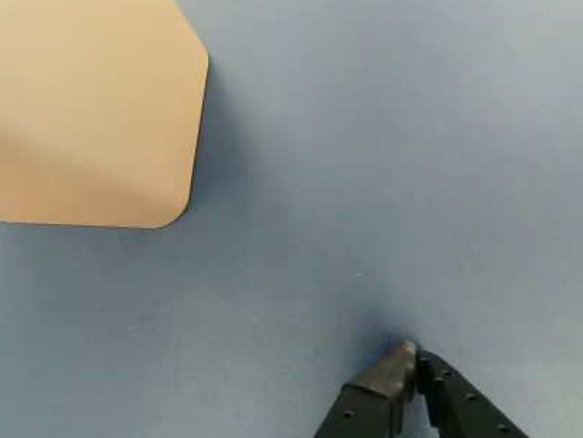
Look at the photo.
The surface at column 261, row 317 lies at roughly 0.143 metres from the camera.
The distance separating the surface at column 144, row 394 and the surface at column 166, row 391 is roughly 0.009 metres.
The camera sees the surface at column 116, row 408 at a depth of 0.149 metres.
Measured from the camera, the surface at column 140, row 390 is 0.148 metres away.
The range from the camera to the surface at column 550, row 111 is 0.132 metres.
The surface at column 372, row 19 lies at roughly 0.161 metres from the camera.
The z-distance from the camera to the surface at column 144, row 394 is 0.147 metres.
